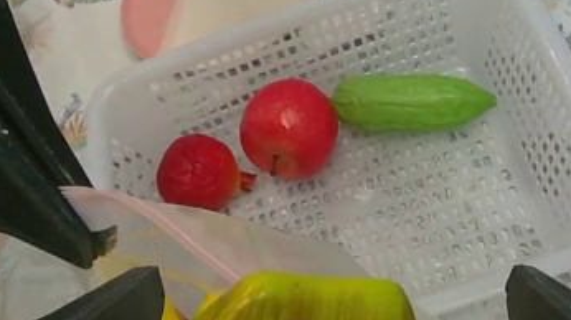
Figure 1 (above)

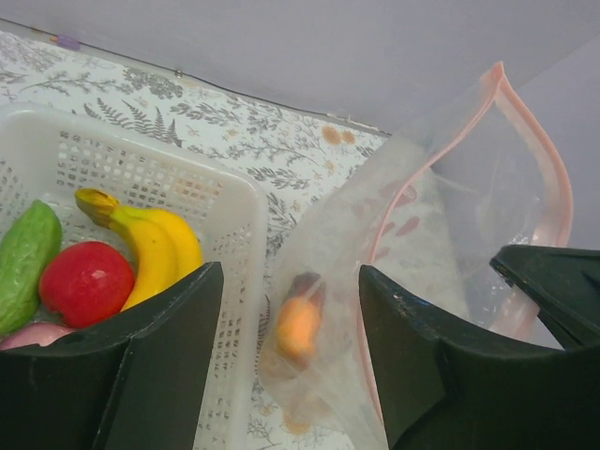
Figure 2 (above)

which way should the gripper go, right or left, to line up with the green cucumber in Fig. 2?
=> Left.
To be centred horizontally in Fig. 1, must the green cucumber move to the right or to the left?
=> Left.
